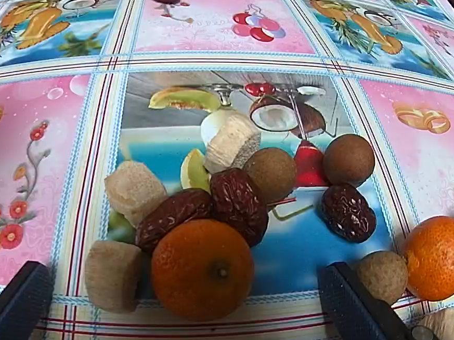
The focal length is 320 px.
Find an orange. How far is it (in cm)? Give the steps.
Position in the image: (202, 268)
Endpoints: (150, 270), (253, 270)
Apparent size = 253 - 150 = 103 px
Actual size: about 3.0 cm
Depth = focal length * actual size / apparent size = 320 * 3.0 / 103 = 9.3 cm
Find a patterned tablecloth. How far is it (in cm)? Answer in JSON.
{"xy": [22, 167], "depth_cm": 13.9}
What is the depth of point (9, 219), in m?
0.123
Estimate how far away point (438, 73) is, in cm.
20.0
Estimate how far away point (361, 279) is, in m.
0.097
